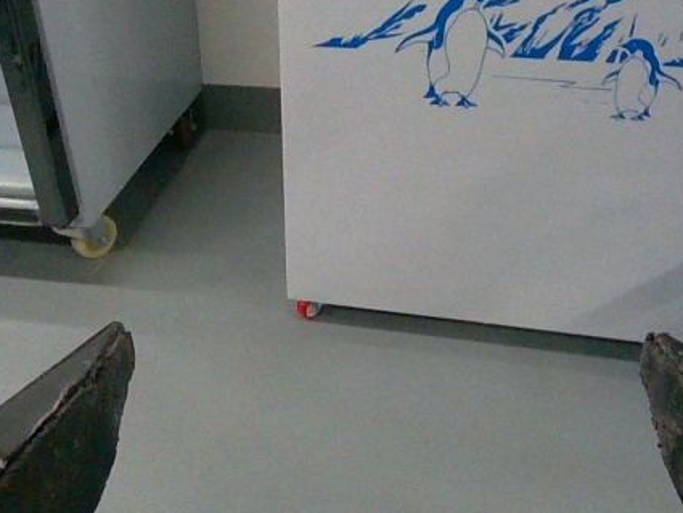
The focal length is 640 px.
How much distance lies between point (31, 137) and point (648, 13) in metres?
0.68

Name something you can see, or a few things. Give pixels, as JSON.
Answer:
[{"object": "upright cabinet", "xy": [90, 0]}]

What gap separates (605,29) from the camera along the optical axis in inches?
22.45

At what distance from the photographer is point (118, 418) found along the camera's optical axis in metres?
0.10

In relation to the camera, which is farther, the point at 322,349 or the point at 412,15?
the point at 322,349

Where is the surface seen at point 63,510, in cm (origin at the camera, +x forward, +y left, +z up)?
(8.2, 3.5, -3.2)

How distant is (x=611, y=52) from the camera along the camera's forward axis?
580 mm

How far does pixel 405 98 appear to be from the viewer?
63.6 cm

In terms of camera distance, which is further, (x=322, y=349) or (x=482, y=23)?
(x=322, y=349)

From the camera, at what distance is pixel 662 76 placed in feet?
1.92

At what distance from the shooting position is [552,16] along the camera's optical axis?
570 mm

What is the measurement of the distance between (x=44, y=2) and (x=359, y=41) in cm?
36.2

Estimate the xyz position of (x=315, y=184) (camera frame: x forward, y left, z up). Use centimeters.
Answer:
(70.6, 2.9, 8.0)

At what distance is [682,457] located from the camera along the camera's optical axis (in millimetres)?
91

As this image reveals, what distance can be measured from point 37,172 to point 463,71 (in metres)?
0.53

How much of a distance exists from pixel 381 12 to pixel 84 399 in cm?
57.4

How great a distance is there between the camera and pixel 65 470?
8.1 cm
